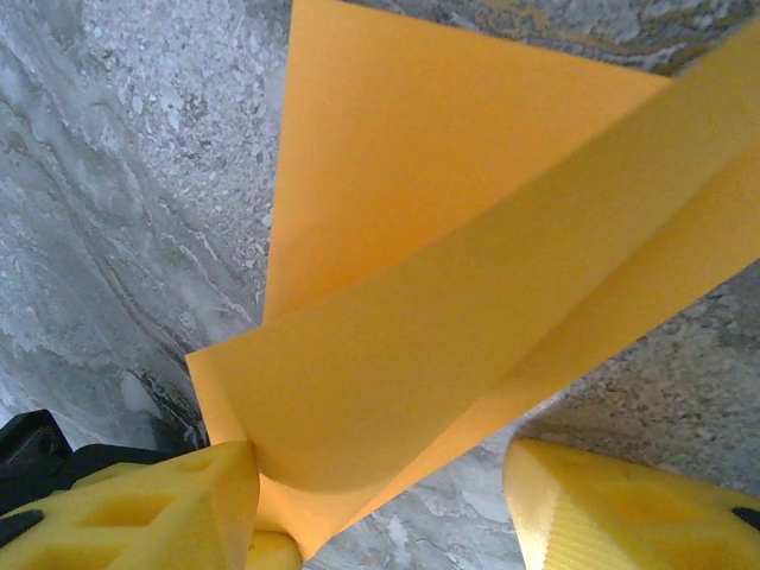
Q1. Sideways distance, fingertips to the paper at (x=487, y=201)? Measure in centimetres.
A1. Right: 1.5 cm

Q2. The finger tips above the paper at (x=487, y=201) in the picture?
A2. No

